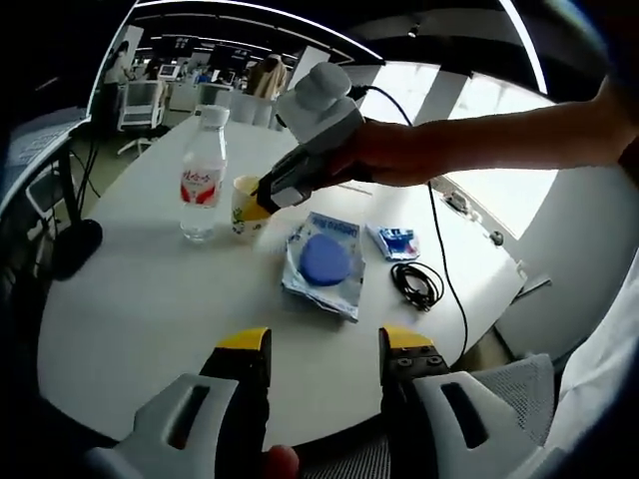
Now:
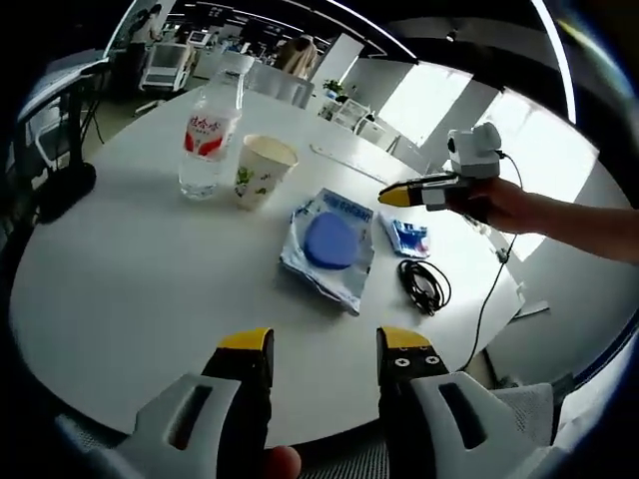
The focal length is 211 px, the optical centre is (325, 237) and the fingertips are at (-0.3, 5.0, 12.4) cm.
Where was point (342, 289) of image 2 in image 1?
[340, 301]
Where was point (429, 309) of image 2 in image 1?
[424, 306]
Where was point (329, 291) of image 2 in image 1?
[329, 305]
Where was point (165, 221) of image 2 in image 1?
[175, 265]
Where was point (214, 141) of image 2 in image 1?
[208, 190]
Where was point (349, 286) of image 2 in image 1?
[346, 298]
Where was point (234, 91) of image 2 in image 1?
[216, 140]
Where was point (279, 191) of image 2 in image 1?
[271, 222]
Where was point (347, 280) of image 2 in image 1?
[344, 293]
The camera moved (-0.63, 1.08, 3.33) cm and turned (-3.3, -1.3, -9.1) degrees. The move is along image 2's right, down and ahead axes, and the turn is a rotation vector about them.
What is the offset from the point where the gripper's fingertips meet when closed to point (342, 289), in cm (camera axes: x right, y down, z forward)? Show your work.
Same point in image 1: (340, 301)
Lens distortion: small
With the camera's turn undone = (340, 301) rotated by (3.3, 1.3, 9.1) degrees = (335, 290)
Disparity in x = 335 - 342 = -7 px, too small to triangulate
Depth ≈ 23.5 cm
Right of the camera = (x - centre x) * depth / focal length = (342 - 325) * 23.5 / 211 = 1.9 cm
Down from the camera = (y - centre y) * depth / focal length = (289 - 237) * 23.5 / 211 = 5.8 cm
Offset = (right, down, depth) - fingertips = (1.9, 5.8, 23.5) - (-0.3, 5.0, 12.4) = (2.2, 0.8, 11.1) cm
Between the fingers? no
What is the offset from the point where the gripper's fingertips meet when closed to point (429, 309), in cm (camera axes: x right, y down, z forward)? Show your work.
Same point in image 1: (424, 306)
Lens distortion: too large to triangulate
Depth ≈ 29.0 cm
Right of the camera ≈ 16.4 cm
Down from the camera ≈ 11.3 cm
Offset = (right, down, depth) - fingertips = (16.4, 11.3, 29.0) - (-0.3, 5.0, 12.4) = (16.7, 6.3, 16.6) cm
Between the fingers? no
